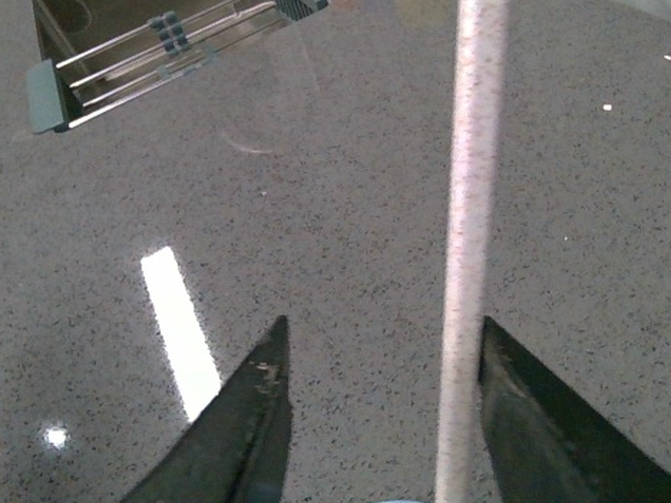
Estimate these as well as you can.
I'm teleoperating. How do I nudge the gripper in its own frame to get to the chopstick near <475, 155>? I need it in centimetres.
1.3 centimeters to the right, 3.6 centimeters up, 0.4 centimeters back.
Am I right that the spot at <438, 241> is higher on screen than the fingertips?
Yes.
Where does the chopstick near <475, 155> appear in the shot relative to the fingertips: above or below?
Above.
